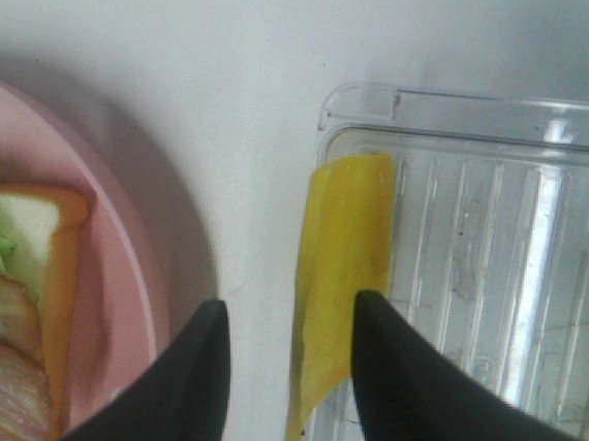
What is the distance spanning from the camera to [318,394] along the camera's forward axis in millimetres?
157

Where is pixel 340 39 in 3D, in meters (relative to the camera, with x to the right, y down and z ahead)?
(0.017, -0.065, 0.185)

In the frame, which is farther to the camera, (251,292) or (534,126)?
(251,292)

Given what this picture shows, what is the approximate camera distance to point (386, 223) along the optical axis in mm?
191

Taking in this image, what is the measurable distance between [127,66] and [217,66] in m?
0.036

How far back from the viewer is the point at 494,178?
0.187 meters

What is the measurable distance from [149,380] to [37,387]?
0.128 m

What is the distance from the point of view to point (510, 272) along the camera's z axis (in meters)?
0.192

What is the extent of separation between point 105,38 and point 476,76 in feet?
0.455

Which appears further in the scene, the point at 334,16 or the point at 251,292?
the point at 251,292

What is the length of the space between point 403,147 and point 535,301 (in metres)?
0.074

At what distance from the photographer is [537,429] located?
0.227 ft

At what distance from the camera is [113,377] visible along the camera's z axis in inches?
8.39

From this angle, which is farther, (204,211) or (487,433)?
(204,211)

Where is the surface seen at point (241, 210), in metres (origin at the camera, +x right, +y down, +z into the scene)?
(-0.021, -0.004, 0.201)

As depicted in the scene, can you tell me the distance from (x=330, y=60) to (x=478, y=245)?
0.087m

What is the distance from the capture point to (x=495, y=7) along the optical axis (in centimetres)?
17.7

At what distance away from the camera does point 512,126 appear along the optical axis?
0.183 m

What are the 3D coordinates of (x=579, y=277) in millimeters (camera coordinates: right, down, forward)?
(101, 20, 190)

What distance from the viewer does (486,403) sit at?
77mm

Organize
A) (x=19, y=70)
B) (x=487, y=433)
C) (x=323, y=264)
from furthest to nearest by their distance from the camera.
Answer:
(x=19, y=70) → (x=323, y=264) → (x=487, y=433)

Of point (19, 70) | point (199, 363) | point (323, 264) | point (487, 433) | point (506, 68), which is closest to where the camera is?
point (487, 433)

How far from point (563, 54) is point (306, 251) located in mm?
118
